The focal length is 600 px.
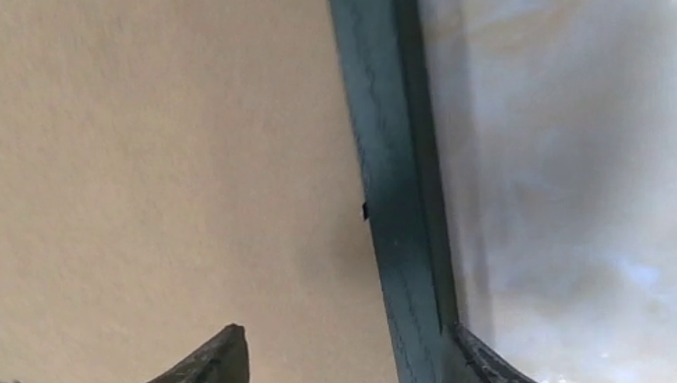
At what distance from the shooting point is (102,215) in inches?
7.81

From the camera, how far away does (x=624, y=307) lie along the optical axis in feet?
0.469

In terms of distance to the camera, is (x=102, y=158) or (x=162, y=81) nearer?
(x=162, y=81)

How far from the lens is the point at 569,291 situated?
5.81 inches

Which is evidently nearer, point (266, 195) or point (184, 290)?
point (266, 195)

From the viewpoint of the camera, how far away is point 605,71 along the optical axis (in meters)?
0.125

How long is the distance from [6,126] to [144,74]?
64 mm

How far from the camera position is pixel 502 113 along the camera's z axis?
138 mm

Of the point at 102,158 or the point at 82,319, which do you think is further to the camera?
the point at 82,319

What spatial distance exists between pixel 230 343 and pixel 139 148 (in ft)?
0.265

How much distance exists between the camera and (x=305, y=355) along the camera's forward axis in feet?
0.631

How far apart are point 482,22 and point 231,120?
0.070m

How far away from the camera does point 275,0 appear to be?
0.476ft

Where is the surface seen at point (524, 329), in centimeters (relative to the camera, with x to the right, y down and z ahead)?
(5.0, 3.7, 15.7)

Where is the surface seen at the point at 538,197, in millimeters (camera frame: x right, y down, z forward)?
(47, 1, 142)

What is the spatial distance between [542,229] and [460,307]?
3.4cm

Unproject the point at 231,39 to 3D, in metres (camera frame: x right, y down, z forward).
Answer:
(-0.026, -0.037, 0.154)

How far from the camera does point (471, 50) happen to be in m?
0.135

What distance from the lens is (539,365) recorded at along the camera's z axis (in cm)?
16.0

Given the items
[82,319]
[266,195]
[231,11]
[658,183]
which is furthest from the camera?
[82,319]

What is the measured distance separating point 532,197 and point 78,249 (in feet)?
0.504

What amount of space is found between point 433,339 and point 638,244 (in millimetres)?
59

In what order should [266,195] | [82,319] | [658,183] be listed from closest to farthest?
[658,183]
[266,195]
[82,319]
